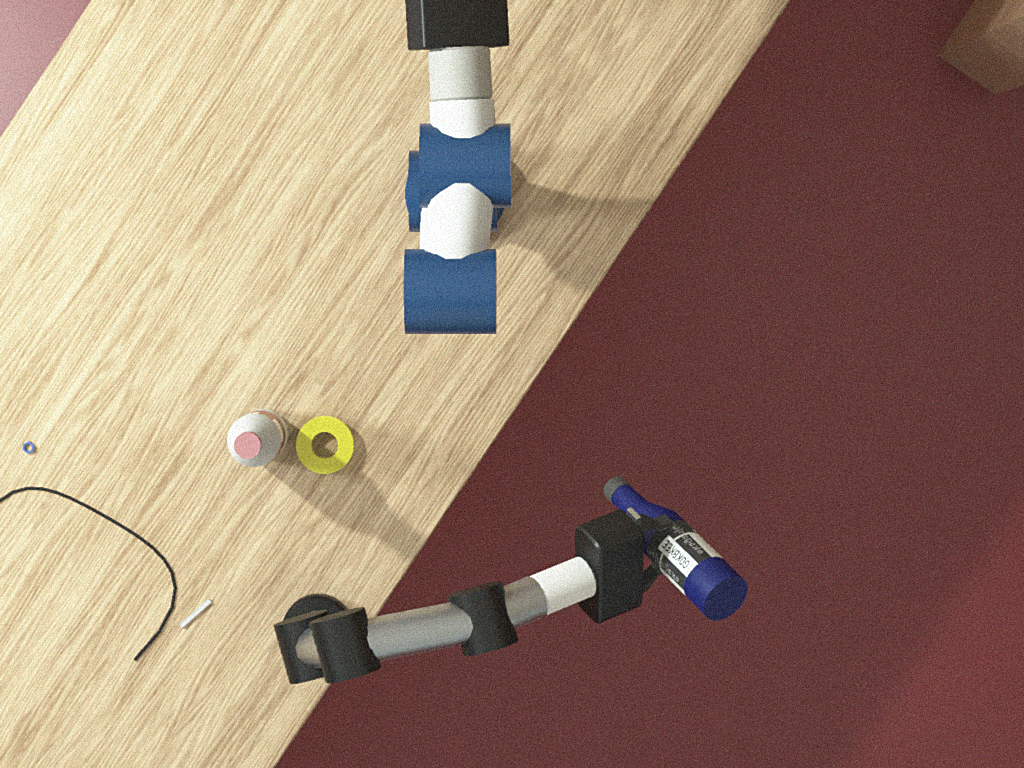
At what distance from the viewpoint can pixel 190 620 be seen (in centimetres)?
396.1

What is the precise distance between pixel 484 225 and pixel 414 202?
147 mm

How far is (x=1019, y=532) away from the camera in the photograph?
15.120ft

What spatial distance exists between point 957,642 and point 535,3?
1.20 m

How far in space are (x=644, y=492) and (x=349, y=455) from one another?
0.77 meters

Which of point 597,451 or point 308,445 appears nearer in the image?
point 308,445

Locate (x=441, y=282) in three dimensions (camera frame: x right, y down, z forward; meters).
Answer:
(-0.075, -0.108, 3.551)

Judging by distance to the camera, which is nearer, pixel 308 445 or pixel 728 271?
pixel 308 445

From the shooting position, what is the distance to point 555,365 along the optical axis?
4.60 meters

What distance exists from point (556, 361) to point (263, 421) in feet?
2.85

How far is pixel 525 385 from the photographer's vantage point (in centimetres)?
395.5

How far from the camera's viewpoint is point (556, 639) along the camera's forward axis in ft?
15.14

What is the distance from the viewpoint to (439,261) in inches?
140.29

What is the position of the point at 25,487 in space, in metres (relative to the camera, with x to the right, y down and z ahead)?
(-0.575, 0.122, 3.957)

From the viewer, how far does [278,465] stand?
3.96 m

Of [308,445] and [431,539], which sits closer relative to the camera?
[308,445]

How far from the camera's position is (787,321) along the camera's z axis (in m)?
4.60

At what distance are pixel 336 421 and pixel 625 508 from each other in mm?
358

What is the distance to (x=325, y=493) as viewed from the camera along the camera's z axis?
396.0 cm

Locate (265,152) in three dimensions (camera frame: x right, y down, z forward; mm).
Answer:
(-290, -273, 3944)

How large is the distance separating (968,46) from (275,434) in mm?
1107
